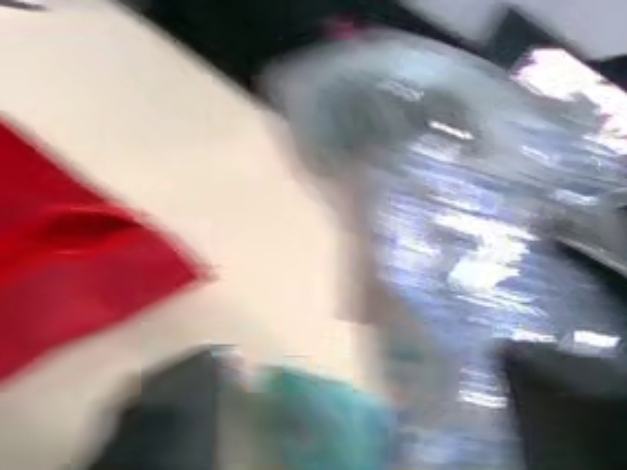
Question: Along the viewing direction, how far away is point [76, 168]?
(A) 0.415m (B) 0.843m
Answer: (A)

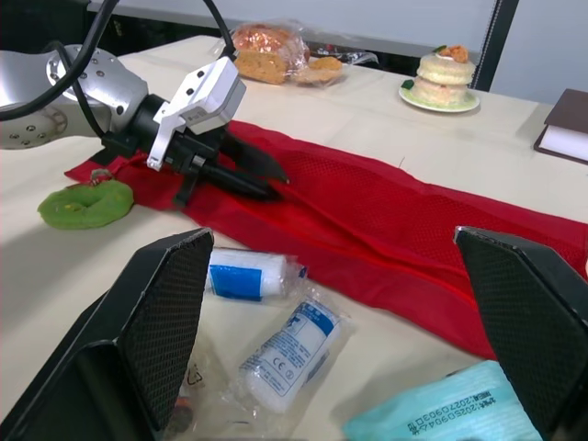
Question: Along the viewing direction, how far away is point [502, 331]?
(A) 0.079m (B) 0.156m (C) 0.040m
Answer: (A)

